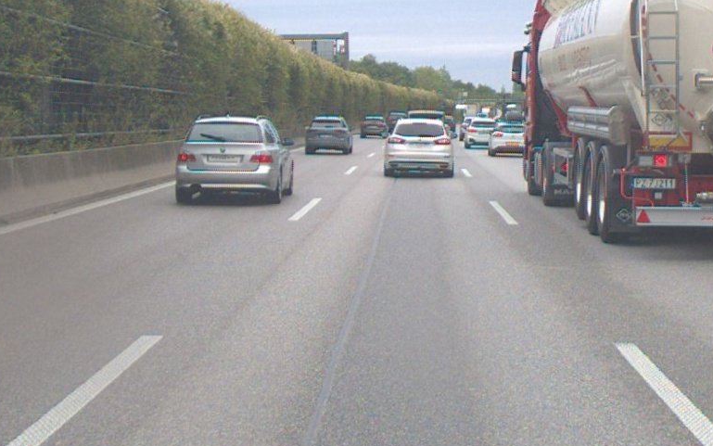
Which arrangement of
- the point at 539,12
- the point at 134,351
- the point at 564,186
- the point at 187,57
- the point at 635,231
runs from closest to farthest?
the point at 134,351
the point at 635,231
the point at 564,186
the point at 539,12
the point at 187,57

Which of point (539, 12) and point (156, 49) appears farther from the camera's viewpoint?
point (156, 49)

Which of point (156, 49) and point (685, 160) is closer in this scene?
point (685, 160)

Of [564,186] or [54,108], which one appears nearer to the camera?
[564,186]

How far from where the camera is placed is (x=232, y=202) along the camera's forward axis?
2604cm

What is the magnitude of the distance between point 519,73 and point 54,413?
23.6m

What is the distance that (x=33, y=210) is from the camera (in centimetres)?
2269

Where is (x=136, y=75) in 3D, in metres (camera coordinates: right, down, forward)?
(-5.10, -3.28, 35.07)

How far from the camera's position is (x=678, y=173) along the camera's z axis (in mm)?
17144

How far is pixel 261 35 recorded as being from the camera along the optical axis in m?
59.1

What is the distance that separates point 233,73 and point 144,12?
14254 mm

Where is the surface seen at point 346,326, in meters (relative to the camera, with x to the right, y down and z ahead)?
(-0.07, 0.72, 11.07)

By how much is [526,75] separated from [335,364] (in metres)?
21.9

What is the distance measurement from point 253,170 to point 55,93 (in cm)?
625

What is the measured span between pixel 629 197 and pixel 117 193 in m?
13.6

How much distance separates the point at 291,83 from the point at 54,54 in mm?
50013

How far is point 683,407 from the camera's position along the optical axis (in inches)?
314

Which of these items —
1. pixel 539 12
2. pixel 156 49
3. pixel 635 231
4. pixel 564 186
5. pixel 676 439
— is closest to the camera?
pixel 676 439

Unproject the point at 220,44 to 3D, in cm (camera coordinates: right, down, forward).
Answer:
(-428, -538, 4712)

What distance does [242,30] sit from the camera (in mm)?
54097

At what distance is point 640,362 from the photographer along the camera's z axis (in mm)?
9376

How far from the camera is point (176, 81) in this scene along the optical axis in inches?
1561

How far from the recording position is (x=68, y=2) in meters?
28.8
